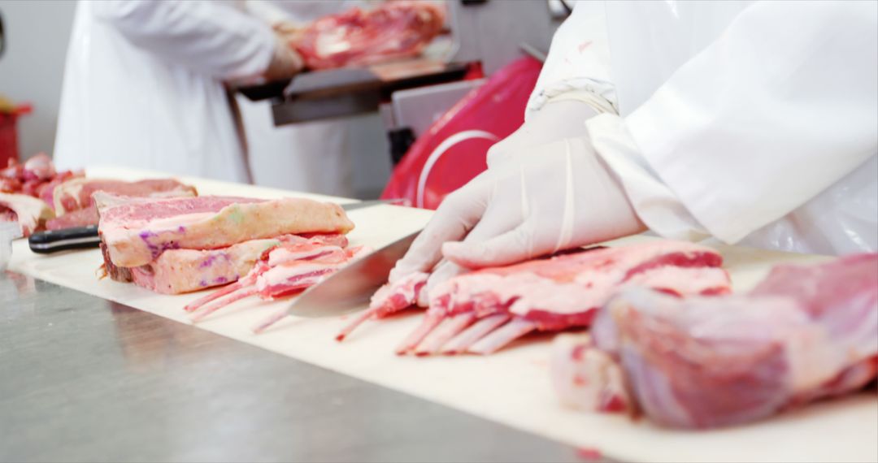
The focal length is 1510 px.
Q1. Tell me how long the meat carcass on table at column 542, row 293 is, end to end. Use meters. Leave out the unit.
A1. 0.242

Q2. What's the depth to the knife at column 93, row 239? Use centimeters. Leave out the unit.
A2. 140.3

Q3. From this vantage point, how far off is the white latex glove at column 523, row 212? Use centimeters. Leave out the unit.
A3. 103.8

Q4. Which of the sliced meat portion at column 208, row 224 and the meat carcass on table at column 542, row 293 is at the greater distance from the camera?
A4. sliced meat portion

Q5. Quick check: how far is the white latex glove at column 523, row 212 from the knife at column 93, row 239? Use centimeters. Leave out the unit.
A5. 52.8

